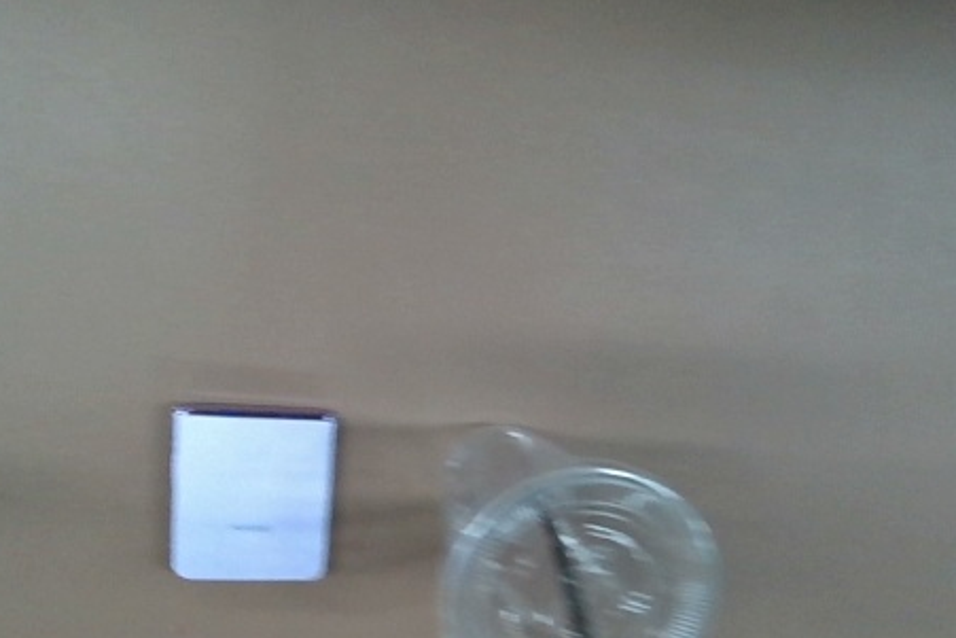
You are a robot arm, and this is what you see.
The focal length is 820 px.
**Can I get the width of the phone seen at (253,467)? Give it in cm. Just the number.**
7.9

**The phone seen at (253,467) — depth? Give it in cm. Just the number.**
40.1

